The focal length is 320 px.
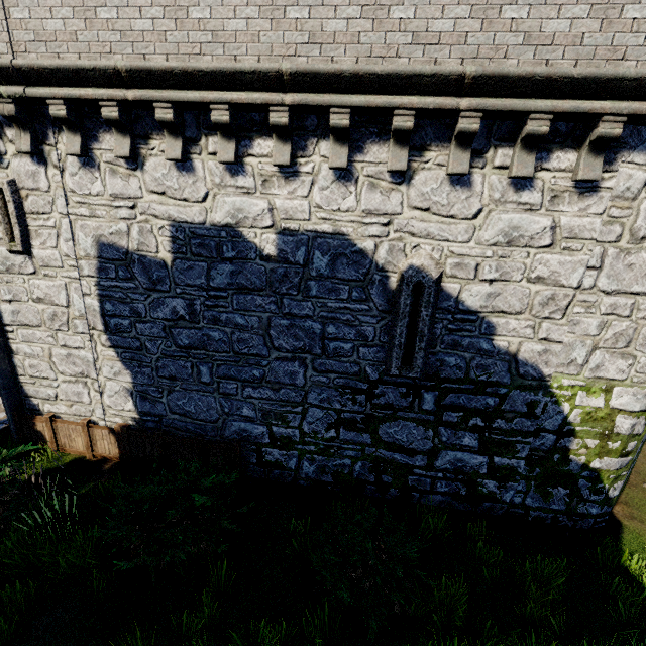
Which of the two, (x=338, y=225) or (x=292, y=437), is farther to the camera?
(x=292, y=437)

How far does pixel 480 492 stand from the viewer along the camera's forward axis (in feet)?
24.3

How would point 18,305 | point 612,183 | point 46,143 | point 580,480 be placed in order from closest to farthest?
point 612,183 < point 46,143 < point 580,480 < point 18,305

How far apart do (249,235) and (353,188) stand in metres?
2.16

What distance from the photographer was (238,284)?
6633mm

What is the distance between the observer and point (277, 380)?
284 inches

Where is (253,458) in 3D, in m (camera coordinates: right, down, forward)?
(-1.71, 3.36, 7.98)

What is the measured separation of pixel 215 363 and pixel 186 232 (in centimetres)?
287

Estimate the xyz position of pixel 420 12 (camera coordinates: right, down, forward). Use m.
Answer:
(1.36, -4.34, 4.52)

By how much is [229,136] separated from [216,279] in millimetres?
2624

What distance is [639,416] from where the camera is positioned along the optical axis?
21.1 ft

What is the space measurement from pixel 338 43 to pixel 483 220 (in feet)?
11.8

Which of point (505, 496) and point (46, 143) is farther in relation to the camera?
point (505, 496)

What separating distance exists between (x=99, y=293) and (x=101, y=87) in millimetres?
3907

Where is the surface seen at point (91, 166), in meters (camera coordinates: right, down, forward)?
(-4.51, -3.06, 6.29)

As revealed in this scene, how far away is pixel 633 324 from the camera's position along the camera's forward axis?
5867 millimetres

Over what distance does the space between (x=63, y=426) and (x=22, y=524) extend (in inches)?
88.8

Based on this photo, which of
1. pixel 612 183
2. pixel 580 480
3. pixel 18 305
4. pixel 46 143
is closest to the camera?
pixel 612 183

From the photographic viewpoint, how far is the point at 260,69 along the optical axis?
194 inches

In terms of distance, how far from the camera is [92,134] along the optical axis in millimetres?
6105

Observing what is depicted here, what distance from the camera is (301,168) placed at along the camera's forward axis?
5.80 meters

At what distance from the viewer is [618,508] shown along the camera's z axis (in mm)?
7953
